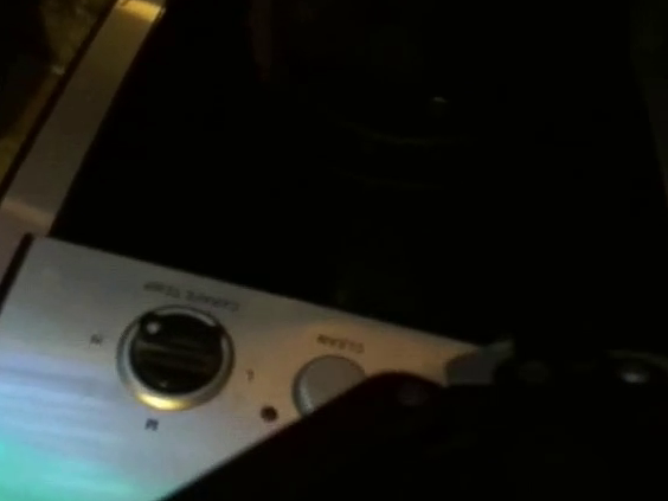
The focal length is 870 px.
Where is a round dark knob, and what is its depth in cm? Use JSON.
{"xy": [178, 349], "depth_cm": 15.5}
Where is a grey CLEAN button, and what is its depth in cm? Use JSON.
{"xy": [320, 379], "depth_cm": 16.0}
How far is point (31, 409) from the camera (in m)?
0.15
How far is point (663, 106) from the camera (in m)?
0.31
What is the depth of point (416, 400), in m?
0.12
